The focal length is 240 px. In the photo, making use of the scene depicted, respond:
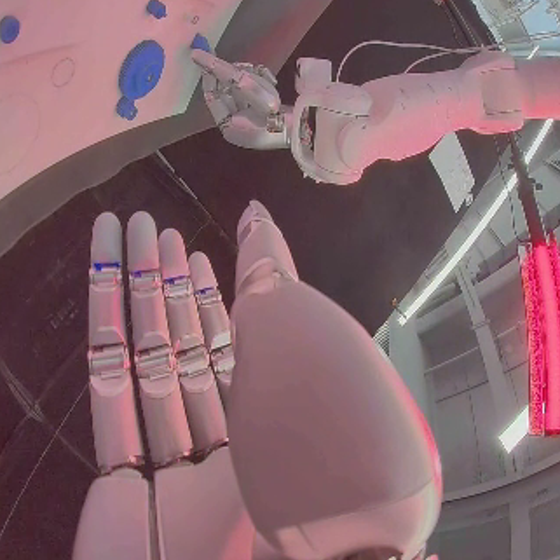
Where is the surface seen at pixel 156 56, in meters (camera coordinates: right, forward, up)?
(-0.133, 0.195, 0.198)

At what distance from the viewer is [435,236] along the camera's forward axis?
1085 mm

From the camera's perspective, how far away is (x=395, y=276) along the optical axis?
1.136 m

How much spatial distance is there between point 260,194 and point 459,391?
9.869 ft

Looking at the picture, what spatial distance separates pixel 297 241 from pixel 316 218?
121mm

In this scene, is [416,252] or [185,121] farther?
[416,252]

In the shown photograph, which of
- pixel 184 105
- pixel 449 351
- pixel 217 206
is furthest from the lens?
pixel 449 351

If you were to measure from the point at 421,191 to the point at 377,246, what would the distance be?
328 millimetres

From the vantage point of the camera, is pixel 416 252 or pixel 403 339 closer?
pixel 416 252

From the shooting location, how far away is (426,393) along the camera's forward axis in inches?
100.05

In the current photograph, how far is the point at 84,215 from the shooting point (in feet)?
1.998

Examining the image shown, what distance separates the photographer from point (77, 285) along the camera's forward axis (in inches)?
21.52

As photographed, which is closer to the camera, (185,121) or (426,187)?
(185,121)

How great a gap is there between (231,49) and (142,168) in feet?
2.238

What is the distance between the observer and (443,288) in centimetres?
299.2

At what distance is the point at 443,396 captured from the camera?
246.8 centimetres

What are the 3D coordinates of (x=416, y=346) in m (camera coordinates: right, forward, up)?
(1.874, 2.880, -0.706)

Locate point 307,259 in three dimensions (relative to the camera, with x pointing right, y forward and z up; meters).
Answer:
(0.131, 1.101, 0.079)

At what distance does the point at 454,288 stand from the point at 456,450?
1826 millimetres

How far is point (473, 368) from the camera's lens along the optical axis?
225.6 cm

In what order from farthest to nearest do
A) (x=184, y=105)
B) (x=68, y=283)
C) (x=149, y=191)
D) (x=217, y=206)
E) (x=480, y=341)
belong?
(x=480, y=341), (x=217, y=206), (x=149, y=191), (x=68, y=283), (x=184, y=105)

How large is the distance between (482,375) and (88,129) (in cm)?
342.3

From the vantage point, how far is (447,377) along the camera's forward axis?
8.317ft
